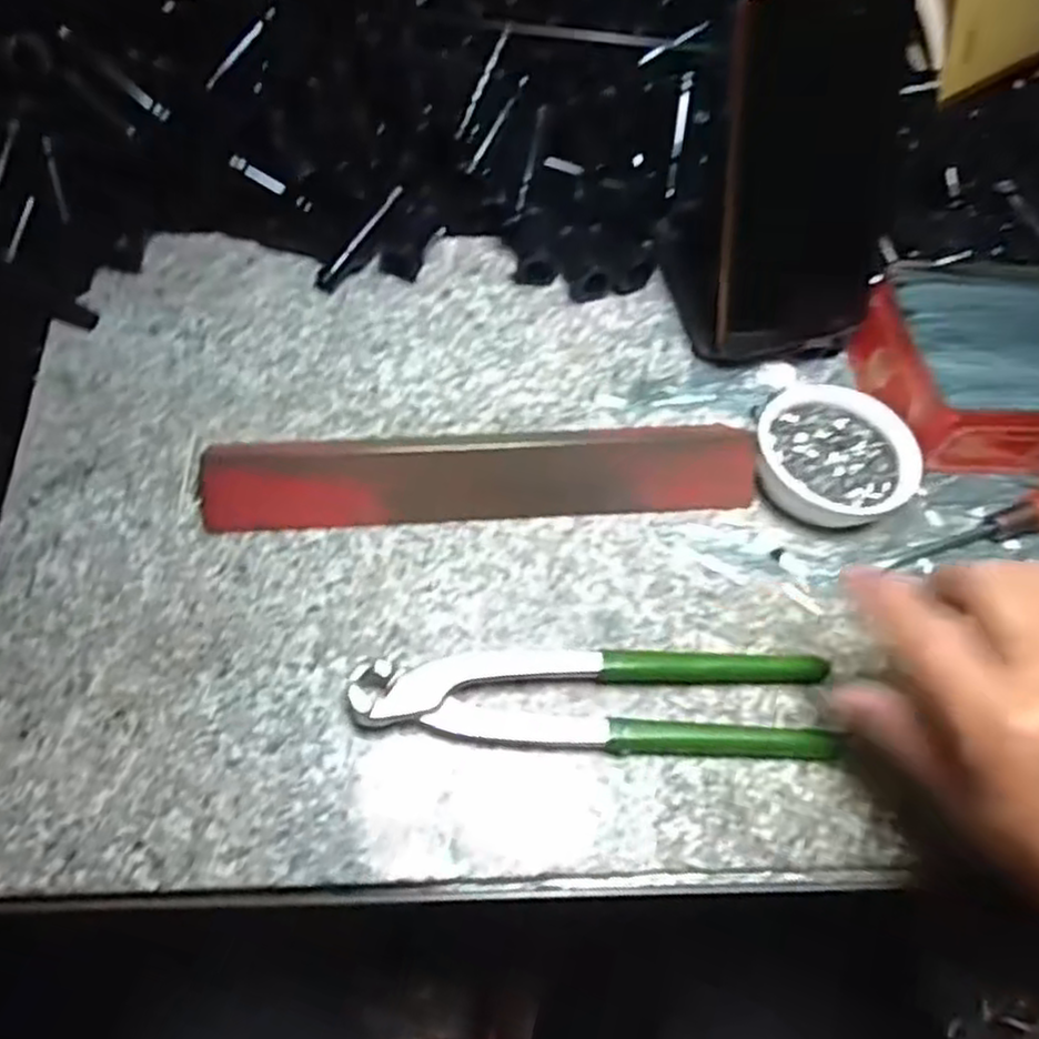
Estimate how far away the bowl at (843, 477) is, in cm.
39.4
